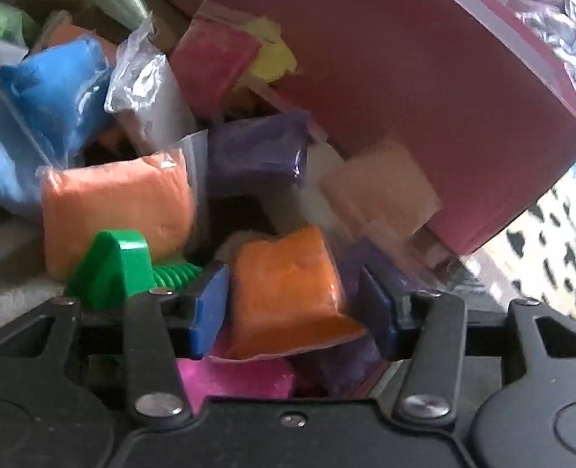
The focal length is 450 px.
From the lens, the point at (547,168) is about 0.202 metres away.
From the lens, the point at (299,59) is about 0.232 metres away.
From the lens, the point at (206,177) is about 0.174 metres away.
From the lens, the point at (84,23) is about 0.174 metres away.
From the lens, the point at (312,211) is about 0.187 metres away.
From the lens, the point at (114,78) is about 0.144 metres away.
